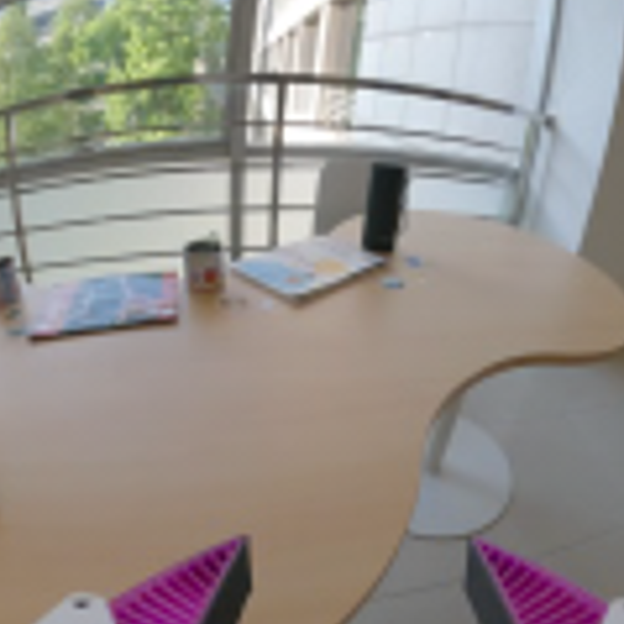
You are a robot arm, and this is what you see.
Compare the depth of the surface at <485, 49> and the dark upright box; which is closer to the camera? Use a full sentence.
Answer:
The nearer to the camera, of the surface at <485, 49> and the dark upright box, is the dark upright box.
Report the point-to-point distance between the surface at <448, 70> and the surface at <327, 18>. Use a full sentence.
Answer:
The distance of the surface at <448, 70> from the surface at <327, 18> is about 75 cm.
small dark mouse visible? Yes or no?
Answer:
No
